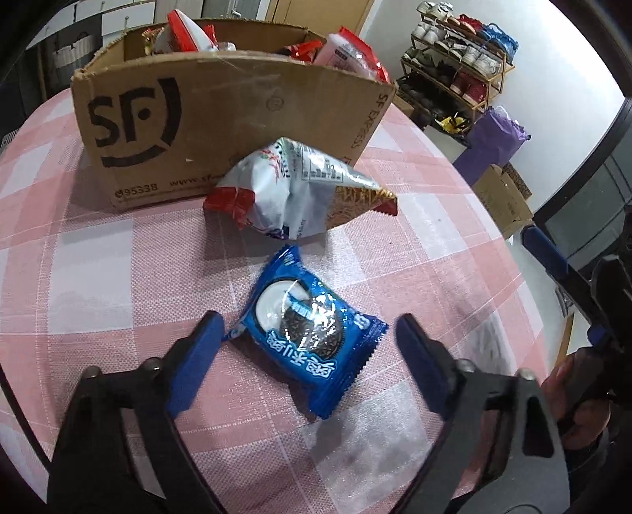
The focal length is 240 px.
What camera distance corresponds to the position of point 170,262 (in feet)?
0.578

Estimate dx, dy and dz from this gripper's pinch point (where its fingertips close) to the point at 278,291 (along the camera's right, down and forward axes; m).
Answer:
(-0.018, -0.011, 0.026)

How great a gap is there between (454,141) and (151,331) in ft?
5.450

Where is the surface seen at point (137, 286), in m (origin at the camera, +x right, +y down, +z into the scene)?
(-0.132, 0.024, 0.157)

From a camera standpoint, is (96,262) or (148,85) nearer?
(148,85)

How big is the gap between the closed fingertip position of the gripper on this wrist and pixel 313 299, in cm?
2.9

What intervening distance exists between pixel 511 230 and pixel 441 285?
160.0cm

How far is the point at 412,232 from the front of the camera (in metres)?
0.281

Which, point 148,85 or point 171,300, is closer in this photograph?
point 148,85

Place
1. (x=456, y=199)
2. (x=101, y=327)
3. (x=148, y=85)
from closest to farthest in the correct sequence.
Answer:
(x=148, y=85) → (x=101, y=327) → (x=456, y=199)

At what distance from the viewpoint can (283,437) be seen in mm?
135

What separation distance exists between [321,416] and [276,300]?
3.20 inches

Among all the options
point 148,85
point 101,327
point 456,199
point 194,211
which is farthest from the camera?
point 456,199

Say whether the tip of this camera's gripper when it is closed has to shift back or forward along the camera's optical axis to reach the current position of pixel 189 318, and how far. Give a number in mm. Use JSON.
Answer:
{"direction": "forward", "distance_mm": 29}

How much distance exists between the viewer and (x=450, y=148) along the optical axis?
125.7cm

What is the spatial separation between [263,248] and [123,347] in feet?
0.464

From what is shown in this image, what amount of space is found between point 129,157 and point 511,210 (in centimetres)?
181.5

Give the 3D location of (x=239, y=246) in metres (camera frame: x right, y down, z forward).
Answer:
(-0.057, -0.007, 0.201)

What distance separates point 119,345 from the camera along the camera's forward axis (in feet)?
0.428

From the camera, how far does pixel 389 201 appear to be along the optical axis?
0.163 metres

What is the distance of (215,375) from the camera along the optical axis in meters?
0.145

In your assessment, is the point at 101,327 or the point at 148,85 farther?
the point at 101,327

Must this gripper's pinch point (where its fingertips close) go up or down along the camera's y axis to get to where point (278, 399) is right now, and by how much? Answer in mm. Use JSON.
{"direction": "down", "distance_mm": 66}

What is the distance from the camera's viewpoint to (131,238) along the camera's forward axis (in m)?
0.173

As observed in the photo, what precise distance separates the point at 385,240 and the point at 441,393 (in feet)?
0.676

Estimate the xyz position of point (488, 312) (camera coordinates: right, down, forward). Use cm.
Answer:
(24.1, 7.6, 25.5)

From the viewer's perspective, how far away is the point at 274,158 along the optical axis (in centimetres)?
14.5
